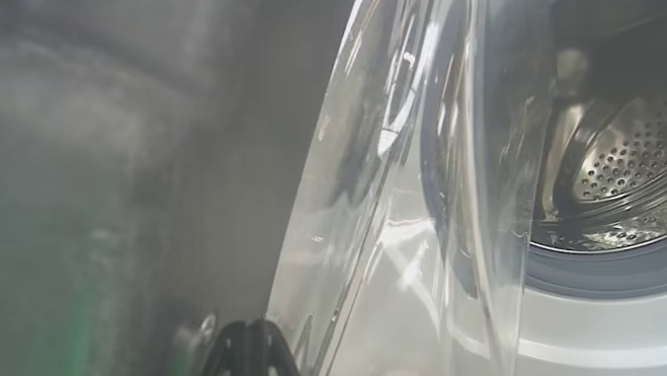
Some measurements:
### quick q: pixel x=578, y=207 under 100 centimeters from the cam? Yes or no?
yes

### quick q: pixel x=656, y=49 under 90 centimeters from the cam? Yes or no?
yes

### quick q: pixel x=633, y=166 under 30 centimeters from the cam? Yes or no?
no

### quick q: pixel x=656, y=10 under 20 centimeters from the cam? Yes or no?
no

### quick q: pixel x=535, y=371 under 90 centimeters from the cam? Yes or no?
yes

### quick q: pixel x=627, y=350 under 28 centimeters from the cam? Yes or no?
no

